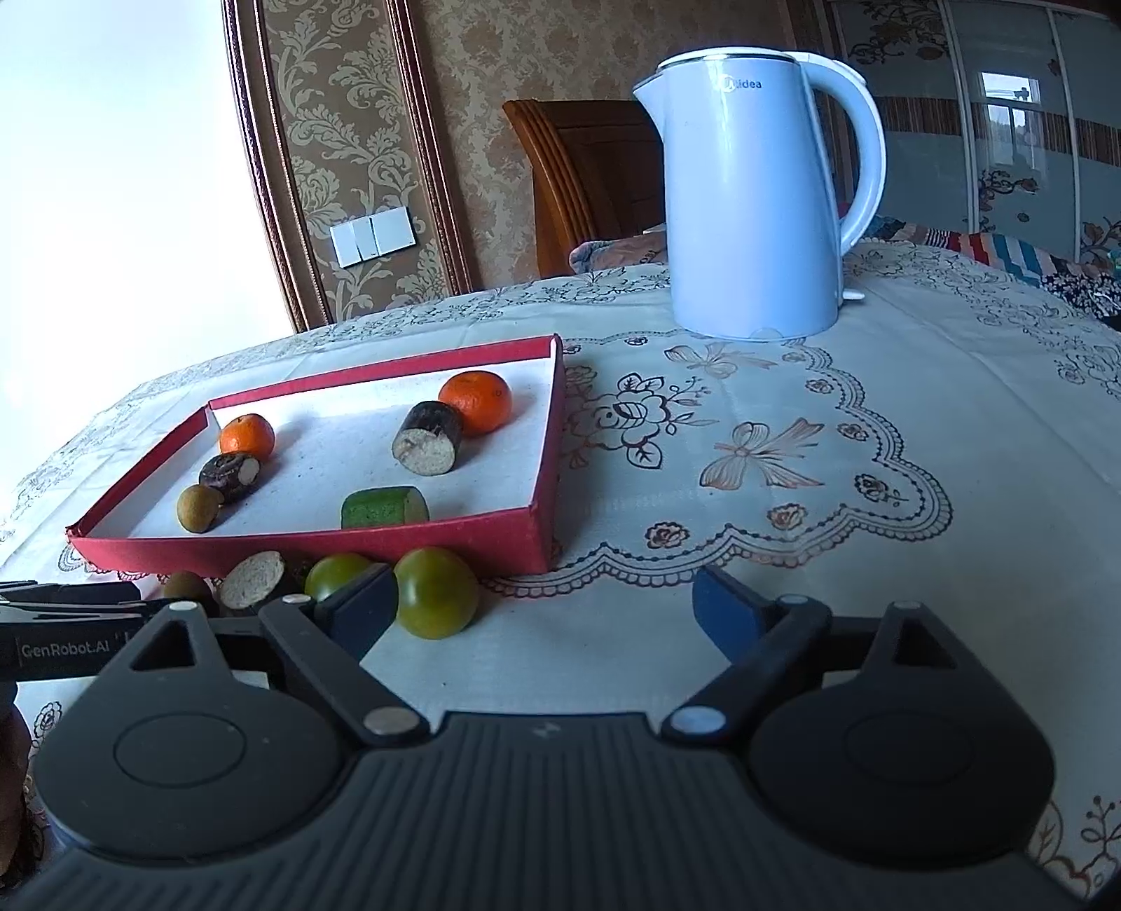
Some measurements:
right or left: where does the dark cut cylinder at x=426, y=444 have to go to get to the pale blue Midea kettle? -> right
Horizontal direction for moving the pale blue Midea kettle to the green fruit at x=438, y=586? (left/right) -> left
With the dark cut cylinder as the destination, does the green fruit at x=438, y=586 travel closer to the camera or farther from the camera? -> farther
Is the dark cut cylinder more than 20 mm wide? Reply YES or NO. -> YES
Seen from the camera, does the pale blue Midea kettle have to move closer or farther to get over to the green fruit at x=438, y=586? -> closer
